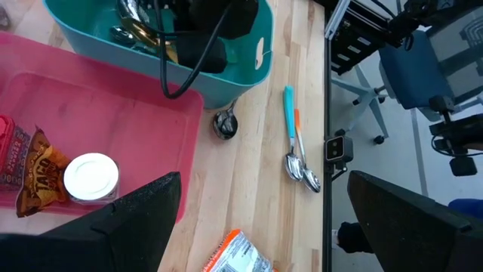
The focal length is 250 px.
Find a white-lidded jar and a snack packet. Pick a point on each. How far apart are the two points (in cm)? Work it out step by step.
White-lidded jar: at (91, 176), depth ≈ 22.2 cm
Snack packet: at (38, 164), depth ≈ 21.8 cm
Gap across the image ≈ 4.8 cm
Depth gap = 22.2 - 21.8 = 0.4 cm
Total distance = √(gap across the image² + depth gap²) = √(4.8² + 0.4²) = 4.8 cm
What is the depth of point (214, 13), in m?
0.24
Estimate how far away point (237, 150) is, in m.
0.42
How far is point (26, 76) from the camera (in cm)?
32.2
